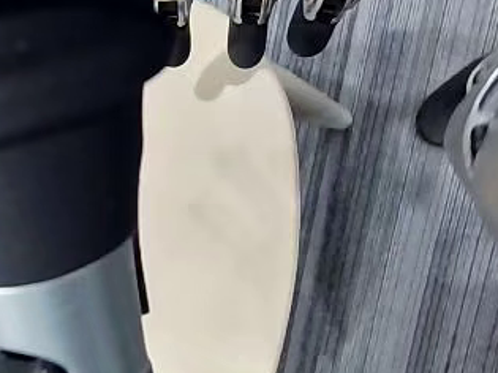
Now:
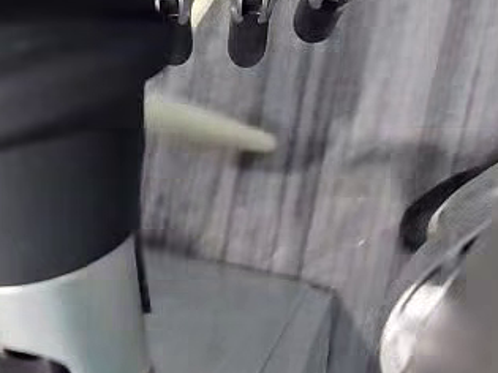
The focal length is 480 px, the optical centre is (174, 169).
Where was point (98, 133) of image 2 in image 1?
on the gripper
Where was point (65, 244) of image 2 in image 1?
on the gripper
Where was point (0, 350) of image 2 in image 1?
on the gripper
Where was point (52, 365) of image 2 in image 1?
on the gripper
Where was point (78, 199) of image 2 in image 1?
on the gripper
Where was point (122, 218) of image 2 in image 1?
on the gripper
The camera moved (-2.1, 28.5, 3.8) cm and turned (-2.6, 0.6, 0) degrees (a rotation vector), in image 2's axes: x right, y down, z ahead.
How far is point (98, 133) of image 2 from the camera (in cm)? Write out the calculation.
Same point in image 1: it moves with the camera, so can't triangulate
Depth by eye ~ 5.4 cm
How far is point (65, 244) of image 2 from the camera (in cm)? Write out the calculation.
Same point in image 1: it moves with the camera, so can't triangulate
Depth by eye ~ 5.6 cm
